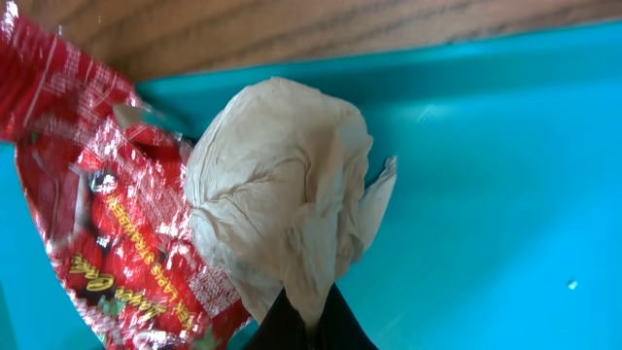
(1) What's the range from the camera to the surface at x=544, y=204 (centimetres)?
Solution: 11.6 cm, roughly.
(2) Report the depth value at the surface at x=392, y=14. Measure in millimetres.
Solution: I'd estimate 118 mm.
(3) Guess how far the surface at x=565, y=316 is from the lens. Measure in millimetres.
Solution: Depth: 121 mm.
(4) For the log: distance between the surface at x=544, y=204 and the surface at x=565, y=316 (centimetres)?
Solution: Around 4.5 cm, point to point.
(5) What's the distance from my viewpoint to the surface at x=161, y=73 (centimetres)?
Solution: 13.6 cm, roughly.
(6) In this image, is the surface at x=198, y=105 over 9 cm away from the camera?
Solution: Yes.
